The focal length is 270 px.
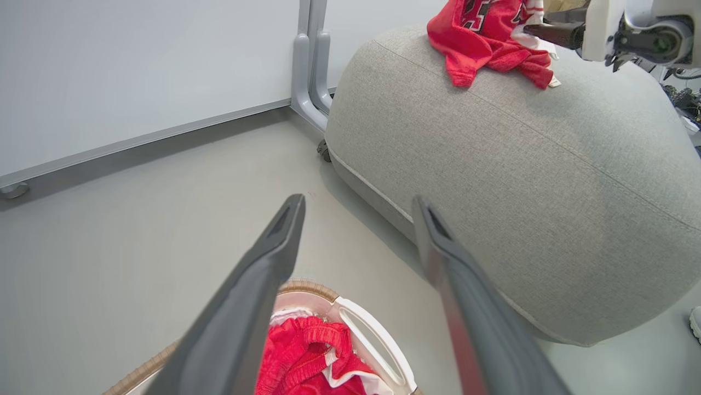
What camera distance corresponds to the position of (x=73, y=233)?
0.418 metres

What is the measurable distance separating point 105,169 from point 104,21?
0.953 ft

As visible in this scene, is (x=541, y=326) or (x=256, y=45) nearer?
(x=541, y=326)

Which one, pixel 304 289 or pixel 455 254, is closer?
pixel 455 254

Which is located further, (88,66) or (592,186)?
(88,66)

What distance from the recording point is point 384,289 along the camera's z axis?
0.480 meters

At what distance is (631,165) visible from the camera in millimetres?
280

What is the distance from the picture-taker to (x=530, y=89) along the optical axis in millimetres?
337

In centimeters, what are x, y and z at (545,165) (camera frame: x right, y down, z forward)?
(22.5, -2.6, 30.2)

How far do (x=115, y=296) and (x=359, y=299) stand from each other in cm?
37.3

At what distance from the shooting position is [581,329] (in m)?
0.334

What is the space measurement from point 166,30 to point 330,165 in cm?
40.8

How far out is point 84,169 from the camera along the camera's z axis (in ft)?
1.651

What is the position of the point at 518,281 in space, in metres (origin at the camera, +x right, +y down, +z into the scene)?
(0.230, 0.128, 0.359)

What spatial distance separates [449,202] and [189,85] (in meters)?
0.516

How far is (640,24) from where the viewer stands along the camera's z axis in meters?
0.246

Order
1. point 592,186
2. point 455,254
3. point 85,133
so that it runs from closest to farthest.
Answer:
point 455,254, point 592,186, point 85,133

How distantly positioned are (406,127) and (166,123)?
0.464 meters

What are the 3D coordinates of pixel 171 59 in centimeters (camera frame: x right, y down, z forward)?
(-31.5, -22.6, 45.4)

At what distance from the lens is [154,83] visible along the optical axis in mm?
458

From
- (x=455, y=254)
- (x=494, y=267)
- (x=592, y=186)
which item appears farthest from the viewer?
(x=494, y=267)

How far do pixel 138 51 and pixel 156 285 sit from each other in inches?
14.68

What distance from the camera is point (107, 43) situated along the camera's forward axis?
377 millimetres
